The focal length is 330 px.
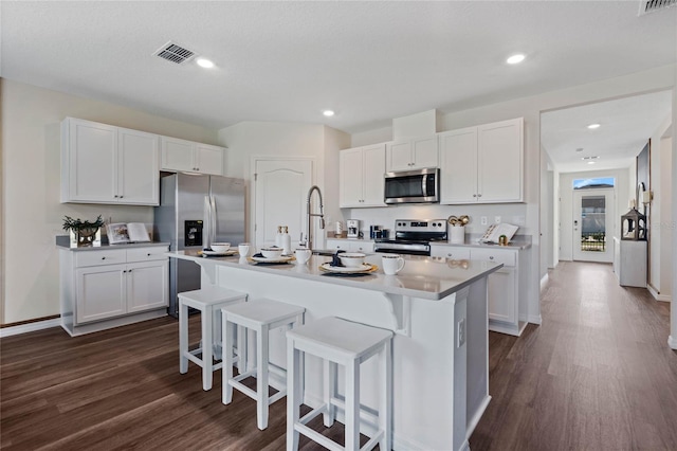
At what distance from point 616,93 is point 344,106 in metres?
2.70

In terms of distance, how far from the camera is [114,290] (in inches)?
136

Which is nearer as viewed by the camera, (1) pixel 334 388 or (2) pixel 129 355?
(1) pixel 334 388

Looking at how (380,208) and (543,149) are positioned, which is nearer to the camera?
(380,208)

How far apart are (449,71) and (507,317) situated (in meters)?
2.45

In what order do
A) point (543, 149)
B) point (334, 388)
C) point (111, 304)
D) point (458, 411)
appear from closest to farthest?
1. point (458, 411)
2. point (334, 388)
3. point (111, 304)
4. point (543, 149)

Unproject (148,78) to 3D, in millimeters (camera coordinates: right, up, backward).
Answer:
(-1839, 1419, -3178)

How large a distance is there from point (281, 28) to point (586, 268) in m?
8.51

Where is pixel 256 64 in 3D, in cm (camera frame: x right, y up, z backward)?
(-72, 141, -287)

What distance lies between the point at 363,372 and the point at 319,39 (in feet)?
7.58

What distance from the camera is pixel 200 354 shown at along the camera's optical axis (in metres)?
2.68

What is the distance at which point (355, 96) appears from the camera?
3623 mm

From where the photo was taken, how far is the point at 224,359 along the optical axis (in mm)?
1988

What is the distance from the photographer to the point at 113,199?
370 cm

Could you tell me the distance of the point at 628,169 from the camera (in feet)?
26.6

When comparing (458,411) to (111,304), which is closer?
(458,411)

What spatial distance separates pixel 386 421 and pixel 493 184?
2895 millimetres

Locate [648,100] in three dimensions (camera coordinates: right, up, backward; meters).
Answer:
(3.51, 1.42, -3.71)

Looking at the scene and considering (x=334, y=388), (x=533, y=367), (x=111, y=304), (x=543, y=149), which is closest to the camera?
(x=334, y=388)

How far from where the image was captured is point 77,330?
3.28 m

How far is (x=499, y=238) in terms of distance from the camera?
346 cm

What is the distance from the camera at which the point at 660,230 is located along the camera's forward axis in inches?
179

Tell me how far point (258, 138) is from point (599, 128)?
16.2 feet
